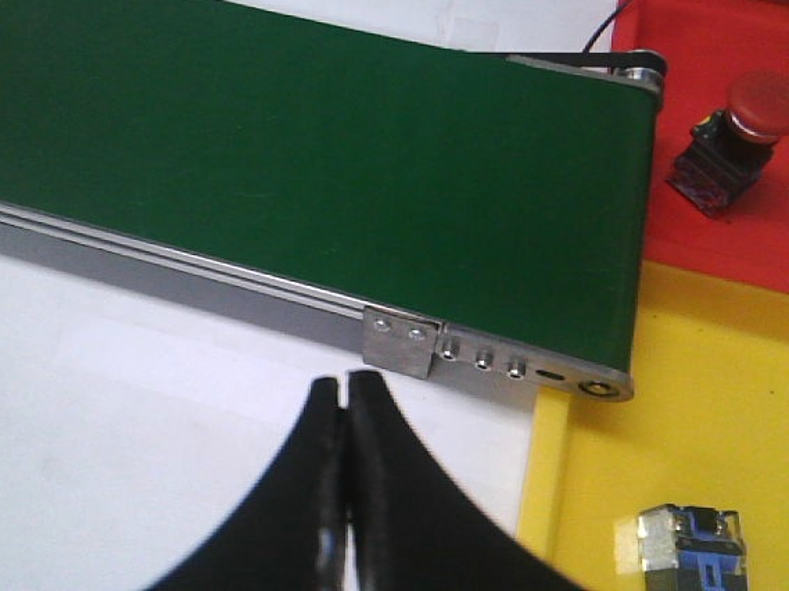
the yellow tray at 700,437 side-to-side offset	17 cm right
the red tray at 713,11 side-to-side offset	24 cm right
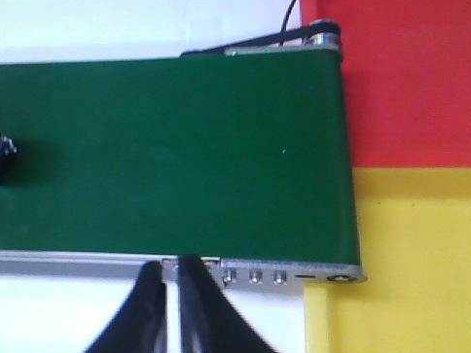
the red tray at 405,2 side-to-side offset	20 cm right
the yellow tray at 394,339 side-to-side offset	14 cm right
